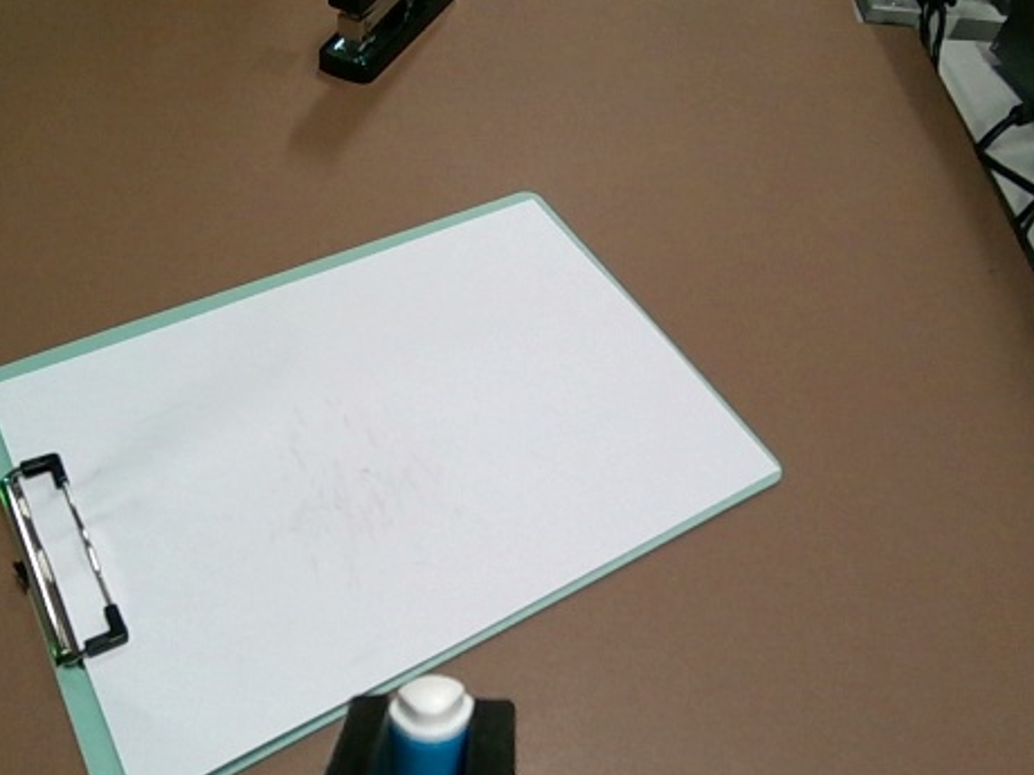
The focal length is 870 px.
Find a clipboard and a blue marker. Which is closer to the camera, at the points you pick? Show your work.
Clipboard: at (300, 481), depth ~ 37.5 cm
Blue marker: at (430, 715), depth ~ 14.5 cm
Compare the depths: 14.5 < 37.5
Answer: blue marker
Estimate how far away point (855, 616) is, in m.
0.362
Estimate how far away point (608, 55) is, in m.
0.595
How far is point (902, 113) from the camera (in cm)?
58.3
